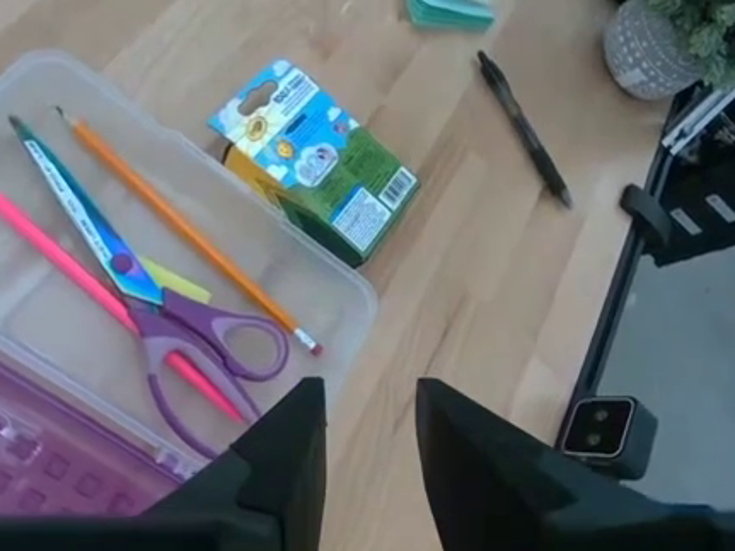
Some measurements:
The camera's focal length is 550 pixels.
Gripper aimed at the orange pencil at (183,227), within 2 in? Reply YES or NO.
NO
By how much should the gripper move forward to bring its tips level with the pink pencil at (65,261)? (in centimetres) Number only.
16.2
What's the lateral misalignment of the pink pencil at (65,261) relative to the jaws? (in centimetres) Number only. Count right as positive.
-13.6
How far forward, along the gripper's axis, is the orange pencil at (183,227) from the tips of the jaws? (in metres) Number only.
0.195
